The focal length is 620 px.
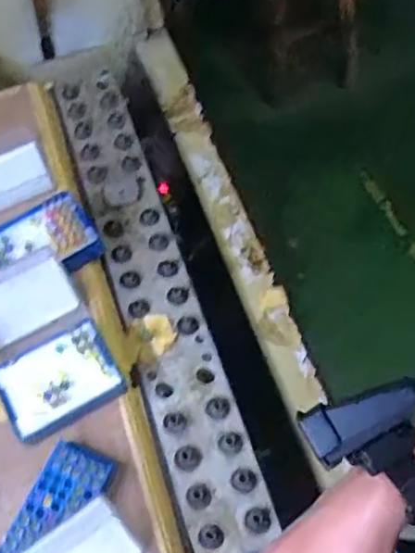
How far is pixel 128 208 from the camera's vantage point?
69.7 centimetres

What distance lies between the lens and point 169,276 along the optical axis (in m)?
0.66

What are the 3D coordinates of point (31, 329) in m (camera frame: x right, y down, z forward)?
(-0.173, 0.052, 0.602)

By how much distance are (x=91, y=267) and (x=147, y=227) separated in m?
0.08

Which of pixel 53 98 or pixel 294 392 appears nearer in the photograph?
pixel 294 392

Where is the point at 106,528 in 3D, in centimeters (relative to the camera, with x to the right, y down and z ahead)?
(-7.7, 19.2, 46.4)

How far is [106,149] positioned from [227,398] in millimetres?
339

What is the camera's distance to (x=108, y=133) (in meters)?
0.75

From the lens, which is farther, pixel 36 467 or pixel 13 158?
pixel 13 158

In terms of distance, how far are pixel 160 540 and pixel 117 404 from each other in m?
0.12

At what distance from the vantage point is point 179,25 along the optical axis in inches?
78.07

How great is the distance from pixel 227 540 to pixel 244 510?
0.093 ft

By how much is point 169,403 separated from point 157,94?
480 mm

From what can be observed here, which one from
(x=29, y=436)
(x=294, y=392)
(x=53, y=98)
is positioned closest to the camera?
(x=29, y=436)

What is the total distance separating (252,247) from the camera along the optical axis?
2.376 feet

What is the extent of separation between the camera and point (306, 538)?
0.40 m

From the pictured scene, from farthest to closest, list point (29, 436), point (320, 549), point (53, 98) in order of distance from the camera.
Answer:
point (53, 98), point (29, 436), point (320, 549)

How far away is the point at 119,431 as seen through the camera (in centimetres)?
56.3

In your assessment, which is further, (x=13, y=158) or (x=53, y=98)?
(x=53, y=98)

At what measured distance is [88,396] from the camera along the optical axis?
554 millimetres

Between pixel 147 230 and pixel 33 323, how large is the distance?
160mm

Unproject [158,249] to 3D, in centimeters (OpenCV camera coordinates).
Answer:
(-5.4, -2.8, 67.2)

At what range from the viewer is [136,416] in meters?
0.57
